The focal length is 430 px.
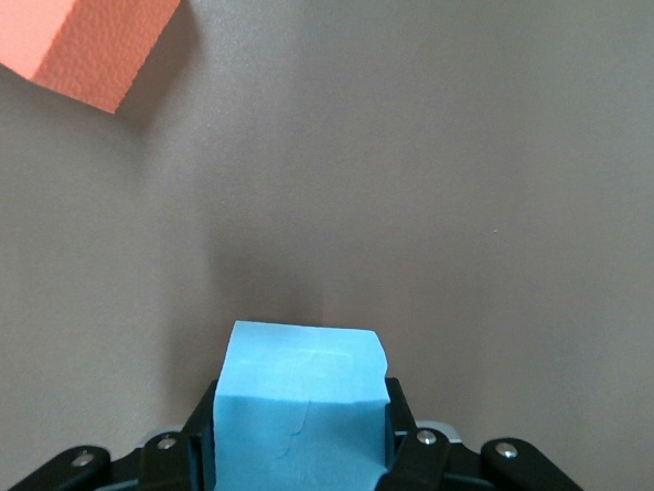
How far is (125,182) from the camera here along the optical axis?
184 mm

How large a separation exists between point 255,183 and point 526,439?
0.193 meters

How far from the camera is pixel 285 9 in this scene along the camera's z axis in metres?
0.179

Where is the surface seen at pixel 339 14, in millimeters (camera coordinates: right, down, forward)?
(5, -99, 182)

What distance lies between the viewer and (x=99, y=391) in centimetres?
19.8

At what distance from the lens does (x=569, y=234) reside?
20.8 centimetres

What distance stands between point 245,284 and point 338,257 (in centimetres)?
4.4

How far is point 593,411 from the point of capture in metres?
0.225

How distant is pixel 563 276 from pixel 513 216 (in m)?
0.042

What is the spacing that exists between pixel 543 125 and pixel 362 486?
173 mm

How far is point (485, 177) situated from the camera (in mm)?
199

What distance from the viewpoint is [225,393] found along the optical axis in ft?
0.417

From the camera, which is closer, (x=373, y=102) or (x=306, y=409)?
(x=306, y=409)

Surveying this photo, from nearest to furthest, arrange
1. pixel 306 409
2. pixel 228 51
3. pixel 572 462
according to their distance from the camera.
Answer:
pixel 306 409 → pixel 228 51 → pixel 572 462

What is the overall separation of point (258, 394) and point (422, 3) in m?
0.172

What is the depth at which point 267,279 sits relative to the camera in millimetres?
197

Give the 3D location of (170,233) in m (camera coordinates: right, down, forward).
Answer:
(-0.069, -0.005, 0.189)

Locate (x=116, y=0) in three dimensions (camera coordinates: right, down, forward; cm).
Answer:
(-6.8, -7.9, 13.6)

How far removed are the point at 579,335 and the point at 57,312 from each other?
252 mm

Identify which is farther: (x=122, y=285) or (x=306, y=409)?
(x=122, y=285)

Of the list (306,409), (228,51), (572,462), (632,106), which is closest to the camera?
(306,409)

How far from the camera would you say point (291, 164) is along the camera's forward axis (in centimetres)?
19.0

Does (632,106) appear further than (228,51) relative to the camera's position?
Yes
